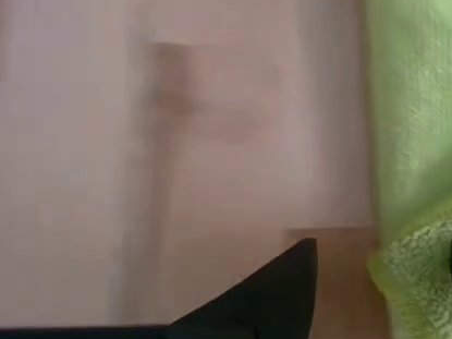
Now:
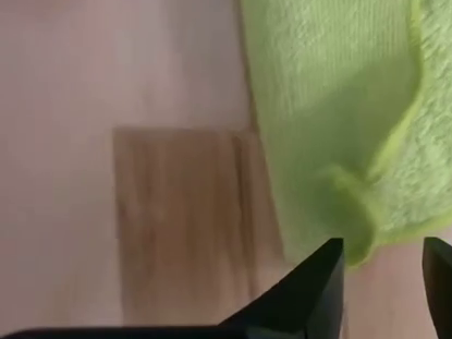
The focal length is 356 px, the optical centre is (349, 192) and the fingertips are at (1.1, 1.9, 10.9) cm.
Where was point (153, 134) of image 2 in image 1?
[314, 232]
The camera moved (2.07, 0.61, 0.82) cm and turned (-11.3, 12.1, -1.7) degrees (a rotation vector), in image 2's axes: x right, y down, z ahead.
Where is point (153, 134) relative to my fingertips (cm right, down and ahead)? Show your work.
In image 1: (314, 232)
Lens distortion: small
Without the rotation = (314, 232) rotated by (11.3, -12.1, 1.7) degrees = (235, 159)
Shift in x = 235 - 153 = 82 px
Pixels from centre = 235 - 349 = -114 px
Depth = (focal length * move right - pixels from centre * move ahead) / shift = (356 * 2.07 - (-114) * 0.82) / 82 = (736.92 - (-93.48)) / 82 = 830.4 / 82 = 10.1 cm
Right of the camera = (x - centre x) * depth / focal length = (153 - 349) * 10.1 / 356 = -5.6 cm
Down from the camera = (y - centre y) * depth / focal length = (134 - 192) * 10.1 / 356 = -1.6 cm
Offset = (right, down, depth) - fingertips = (-5.6, -1.6, 10.1) - (1.1, 1.9, 10.9) = (-6.7, -3.5, -0.8) cm
Between the fingers? no
